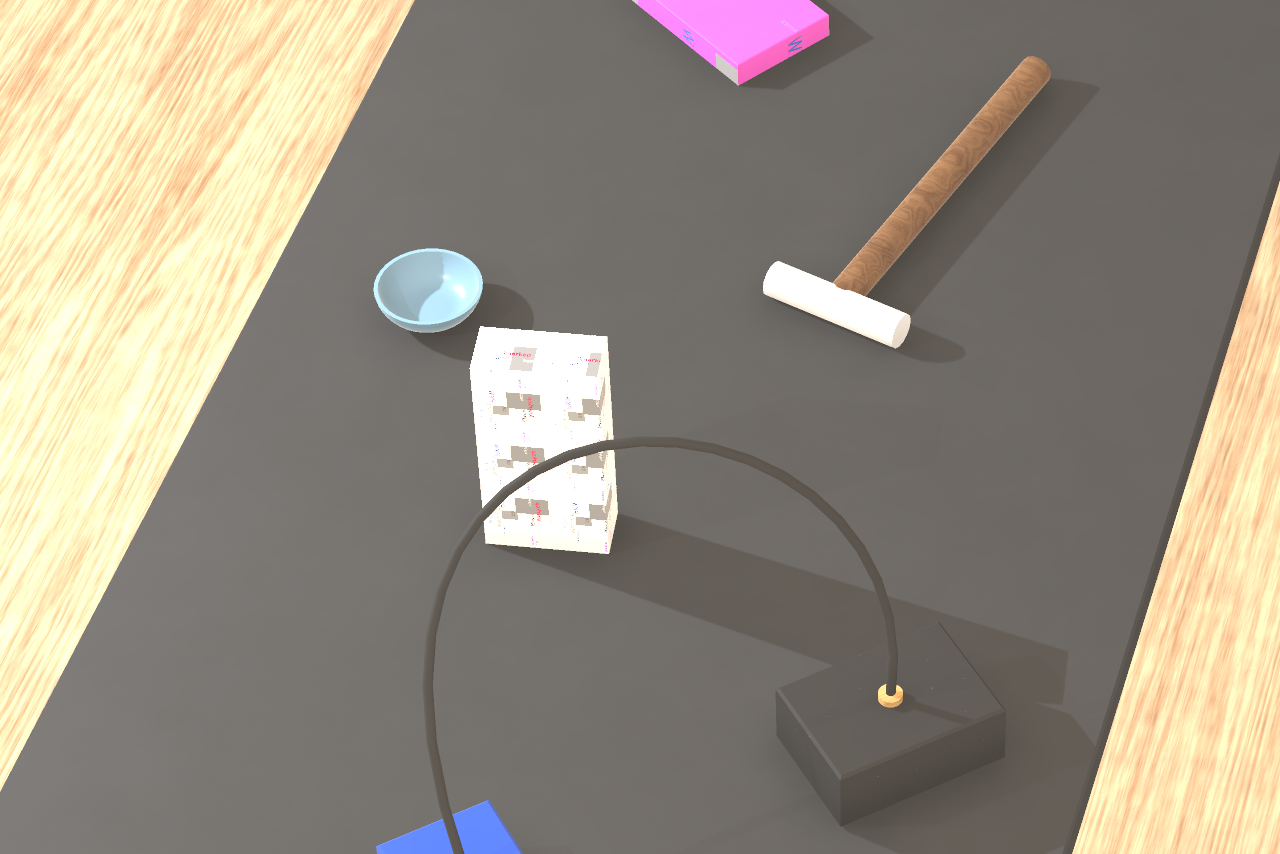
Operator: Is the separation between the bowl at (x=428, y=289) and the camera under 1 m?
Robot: no
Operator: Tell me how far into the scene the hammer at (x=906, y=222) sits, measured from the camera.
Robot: 3.31 m
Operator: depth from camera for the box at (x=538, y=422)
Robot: 3.03 m
